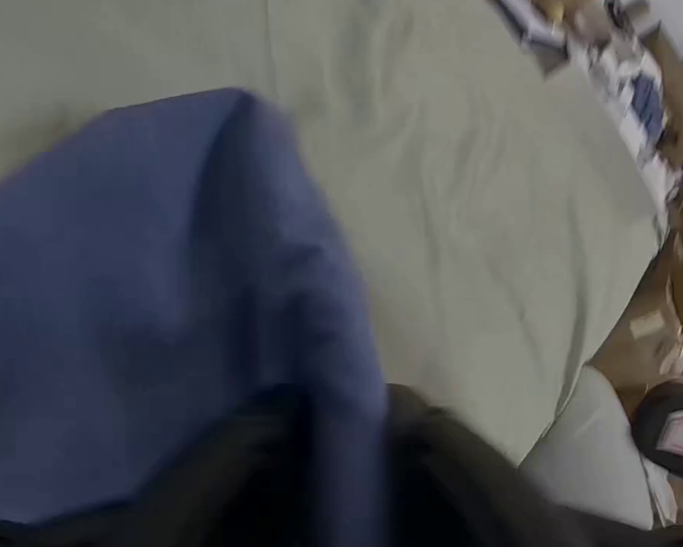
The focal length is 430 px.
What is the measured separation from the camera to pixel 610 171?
56.7cm

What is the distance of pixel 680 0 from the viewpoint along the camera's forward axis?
167.6cm

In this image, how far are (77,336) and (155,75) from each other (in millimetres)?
131

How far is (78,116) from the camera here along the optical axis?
15.9 cm

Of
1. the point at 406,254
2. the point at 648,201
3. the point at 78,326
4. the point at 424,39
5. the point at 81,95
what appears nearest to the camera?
the point at 78,326

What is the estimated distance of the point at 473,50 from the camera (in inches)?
16.50

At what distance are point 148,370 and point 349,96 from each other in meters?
0.21

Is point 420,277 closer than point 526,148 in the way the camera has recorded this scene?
Yes

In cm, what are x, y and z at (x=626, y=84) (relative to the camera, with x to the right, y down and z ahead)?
(50.2, -31.1, 59.7)

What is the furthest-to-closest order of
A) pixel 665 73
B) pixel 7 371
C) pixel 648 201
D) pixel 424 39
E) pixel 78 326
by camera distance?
pixel 665 73, pixel 648 201, pixel 424 39, pixel 78 326, pixel 7 371

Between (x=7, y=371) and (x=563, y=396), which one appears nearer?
(x=7, y=371)

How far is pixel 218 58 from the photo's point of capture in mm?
213

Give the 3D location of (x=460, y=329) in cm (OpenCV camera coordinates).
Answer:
(7.5, 3.7, 27.1)

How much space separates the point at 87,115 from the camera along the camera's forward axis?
0.532 ft

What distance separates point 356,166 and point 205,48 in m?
0.11

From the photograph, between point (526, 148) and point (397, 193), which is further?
point (526, 148)

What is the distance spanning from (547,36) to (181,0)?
2.126 ft

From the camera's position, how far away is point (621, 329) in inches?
45.18

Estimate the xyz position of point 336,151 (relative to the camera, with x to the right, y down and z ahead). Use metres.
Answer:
(-0.003, -0.071, 0.246)

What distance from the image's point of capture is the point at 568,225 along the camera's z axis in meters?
0.43

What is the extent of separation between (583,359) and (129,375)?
0.37 metres

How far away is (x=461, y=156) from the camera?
1.085 ft

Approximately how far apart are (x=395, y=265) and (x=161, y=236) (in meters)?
0.14
